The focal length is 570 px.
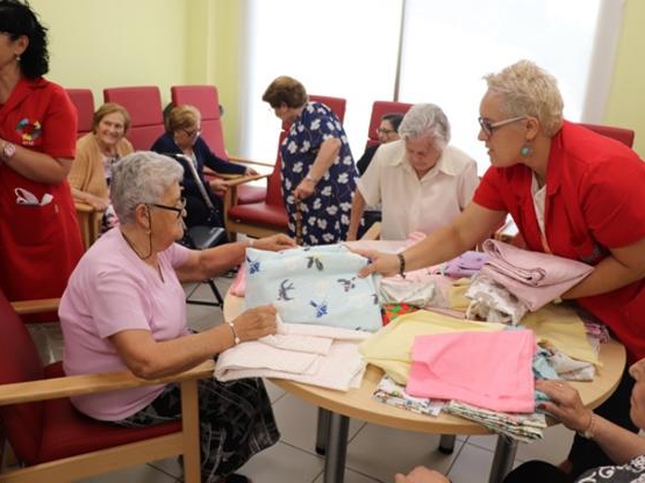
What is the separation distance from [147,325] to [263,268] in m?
0.32

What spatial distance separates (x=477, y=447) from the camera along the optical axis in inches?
87.7

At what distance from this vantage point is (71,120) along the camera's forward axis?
200cm

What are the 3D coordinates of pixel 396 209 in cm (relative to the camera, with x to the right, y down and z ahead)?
(30, -13, 230)

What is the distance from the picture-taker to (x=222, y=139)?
15.5 ft

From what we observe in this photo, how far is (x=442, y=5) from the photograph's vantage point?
4.35 m

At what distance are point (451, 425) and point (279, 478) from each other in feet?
3.45

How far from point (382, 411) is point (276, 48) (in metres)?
4.44

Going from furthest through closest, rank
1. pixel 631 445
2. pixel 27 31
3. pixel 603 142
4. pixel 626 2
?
1. pixel 626 2
2. pixel 27 31
3. pixel 603 142
4. pixel 631 445

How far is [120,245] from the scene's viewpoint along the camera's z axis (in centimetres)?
145

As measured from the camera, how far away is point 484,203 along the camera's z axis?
1743mm

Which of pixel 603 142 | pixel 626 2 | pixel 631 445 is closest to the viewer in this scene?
pixel 631 445

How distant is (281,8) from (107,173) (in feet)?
8.08

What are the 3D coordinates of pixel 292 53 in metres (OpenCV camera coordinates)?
(-0.26, -1.64, 5.00)

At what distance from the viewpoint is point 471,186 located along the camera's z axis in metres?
2.22

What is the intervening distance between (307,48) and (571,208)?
3925 mm

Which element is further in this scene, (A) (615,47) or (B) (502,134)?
(A) (615,47)

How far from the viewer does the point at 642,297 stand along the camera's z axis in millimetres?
1459

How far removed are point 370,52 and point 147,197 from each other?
3641mm

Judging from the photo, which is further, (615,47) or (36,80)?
(615,47)

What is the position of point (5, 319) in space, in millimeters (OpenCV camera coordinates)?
(-835, 207, 1509)

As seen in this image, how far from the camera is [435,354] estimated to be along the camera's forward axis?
1240 mm

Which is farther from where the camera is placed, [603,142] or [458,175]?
[458,175]
